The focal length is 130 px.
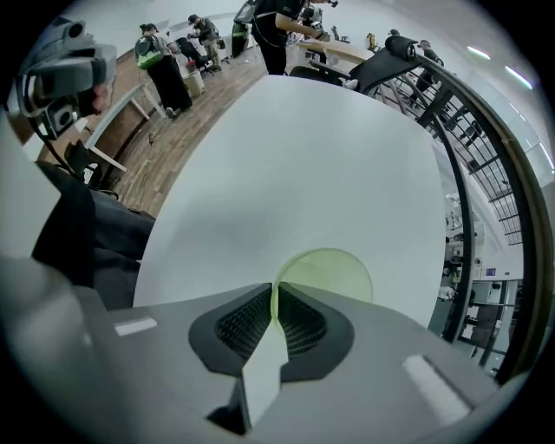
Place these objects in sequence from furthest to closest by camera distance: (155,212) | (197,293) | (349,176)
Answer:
(155,212) > (349,176) > (197,293)

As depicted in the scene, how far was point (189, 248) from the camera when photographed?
198 millimetres

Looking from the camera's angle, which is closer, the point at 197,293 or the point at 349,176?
the point at 197,293

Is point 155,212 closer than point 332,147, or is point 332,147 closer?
point 332,147

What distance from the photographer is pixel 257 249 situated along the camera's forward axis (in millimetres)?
193

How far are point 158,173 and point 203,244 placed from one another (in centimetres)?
184.5

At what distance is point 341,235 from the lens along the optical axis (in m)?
0.190

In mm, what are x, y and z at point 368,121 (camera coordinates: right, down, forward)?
(234, -251, 247)

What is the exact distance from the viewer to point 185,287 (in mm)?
183

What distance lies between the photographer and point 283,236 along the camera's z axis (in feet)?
0.641

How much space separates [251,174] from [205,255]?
0.158 meters

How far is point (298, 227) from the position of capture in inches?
7.75

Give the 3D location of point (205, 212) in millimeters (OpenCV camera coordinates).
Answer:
(-125, -12, 211)

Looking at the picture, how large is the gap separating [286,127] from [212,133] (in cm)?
17.2

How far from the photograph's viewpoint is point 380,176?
0.687ft

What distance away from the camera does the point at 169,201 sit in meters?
0.223

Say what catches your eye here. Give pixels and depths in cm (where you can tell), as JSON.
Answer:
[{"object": "cup", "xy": [334, 268]}, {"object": "white table", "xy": [295, 147], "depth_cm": 23.2}]

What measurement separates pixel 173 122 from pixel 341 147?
107.03 inches
